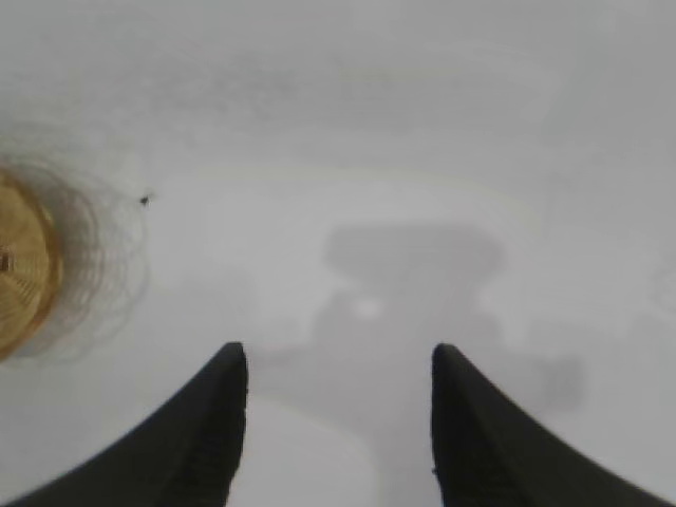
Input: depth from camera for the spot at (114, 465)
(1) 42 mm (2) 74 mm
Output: 2
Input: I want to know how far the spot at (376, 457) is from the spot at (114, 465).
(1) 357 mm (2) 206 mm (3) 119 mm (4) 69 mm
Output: 2
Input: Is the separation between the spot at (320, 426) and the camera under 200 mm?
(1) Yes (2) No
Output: 2
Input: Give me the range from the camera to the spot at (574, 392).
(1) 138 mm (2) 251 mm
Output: 2
